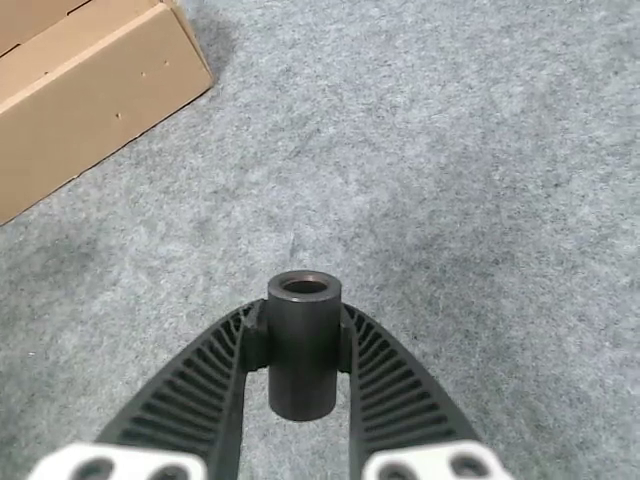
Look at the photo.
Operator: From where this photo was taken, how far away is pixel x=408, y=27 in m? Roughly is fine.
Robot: 0.32 m
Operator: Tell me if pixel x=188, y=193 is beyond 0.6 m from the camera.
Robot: Nope
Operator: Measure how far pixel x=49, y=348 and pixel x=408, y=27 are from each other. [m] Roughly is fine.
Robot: 0.31 m
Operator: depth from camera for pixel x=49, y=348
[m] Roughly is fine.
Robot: 0.26 m
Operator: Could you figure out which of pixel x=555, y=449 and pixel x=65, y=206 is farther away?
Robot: Pixel x=65, y=206
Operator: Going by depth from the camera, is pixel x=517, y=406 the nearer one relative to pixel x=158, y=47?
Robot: Yep
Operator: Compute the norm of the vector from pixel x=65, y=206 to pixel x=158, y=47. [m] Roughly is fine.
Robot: 0.13 m
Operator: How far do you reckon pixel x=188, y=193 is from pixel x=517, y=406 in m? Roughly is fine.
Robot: 0.22 m
